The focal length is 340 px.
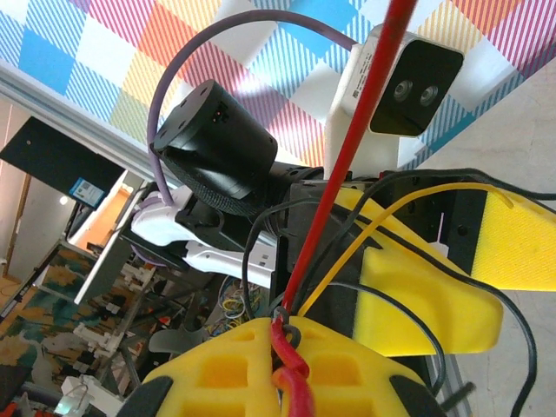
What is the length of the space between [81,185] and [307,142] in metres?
0.56

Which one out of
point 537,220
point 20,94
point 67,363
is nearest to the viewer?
point 537,220

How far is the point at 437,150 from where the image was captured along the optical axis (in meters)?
0.64

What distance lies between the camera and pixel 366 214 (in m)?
0.12

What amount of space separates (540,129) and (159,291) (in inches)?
150.34

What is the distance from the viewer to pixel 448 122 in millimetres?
602

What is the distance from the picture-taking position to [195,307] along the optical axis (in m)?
3.55

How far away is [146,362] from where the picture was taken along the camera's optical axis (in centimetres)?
315.4

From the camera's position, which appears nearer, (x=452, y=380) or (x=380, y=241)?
(x=380, y=241)

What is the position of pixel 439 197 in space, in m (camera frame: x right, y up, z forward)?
(0.092, 0.007, 0.189)

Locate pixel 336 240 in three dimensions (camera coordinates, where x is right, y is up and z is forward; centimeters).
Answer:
(2.0, -1.0, 10.7)

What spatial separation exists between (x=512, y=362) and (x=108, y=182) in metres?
0.86

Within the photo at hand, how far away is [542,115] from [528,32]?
15.7 centimetres

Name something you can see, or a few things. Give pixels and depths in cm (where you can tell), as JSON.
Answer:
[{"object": "small blue sticker", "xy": [84, 189], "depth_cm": 82.5}, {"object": "knotted red wire", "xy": [282, 347]}]

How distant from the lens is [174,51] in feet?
1.90

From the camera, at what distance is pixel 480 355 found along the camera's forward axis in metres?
0.35

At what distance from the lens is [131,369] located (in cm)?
276.0

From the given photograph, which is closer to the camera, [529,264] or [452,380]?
[529,264]
